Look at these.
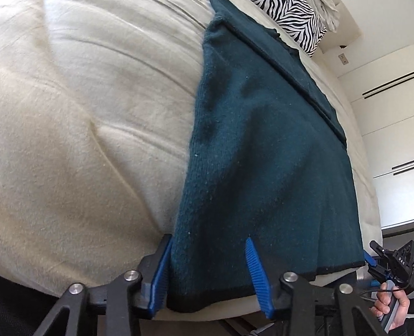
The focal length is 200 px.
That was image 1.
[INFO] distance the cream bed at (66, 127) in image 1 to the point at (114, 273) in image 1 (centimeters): 8
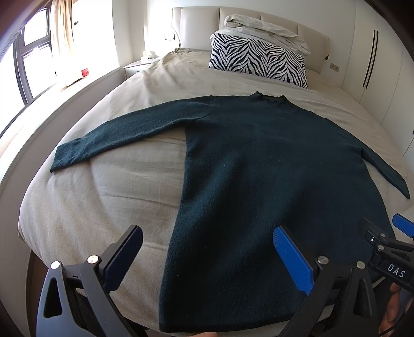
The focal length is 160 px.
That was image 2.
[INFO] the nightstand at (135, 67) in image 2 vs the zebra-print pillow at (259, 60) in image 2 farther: nightstand
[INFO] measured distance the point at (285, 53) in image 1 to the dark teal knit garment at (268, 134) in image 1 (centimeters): 29
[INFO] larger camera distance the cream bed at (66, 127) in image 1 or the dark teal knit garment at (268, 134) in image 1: dark teal knit garment
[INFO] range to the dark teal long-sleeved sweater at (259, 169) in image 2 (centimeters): 24
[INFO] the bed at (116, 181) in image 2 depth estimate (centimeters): 25
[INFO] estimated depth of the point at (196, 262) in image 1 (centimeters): 10
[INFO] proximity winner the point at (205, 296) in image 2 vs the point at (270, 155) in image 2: point at (205, 296) in image 2
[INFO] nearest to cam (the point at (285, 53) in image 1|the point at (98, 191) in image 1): point at (98, 191) in image 1
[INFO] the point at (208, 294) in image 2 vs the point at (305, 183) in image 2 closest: point at (208, 294) in image 2
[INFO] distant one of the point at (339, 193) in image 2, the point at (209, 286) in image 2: point at (339, 193) in image 2
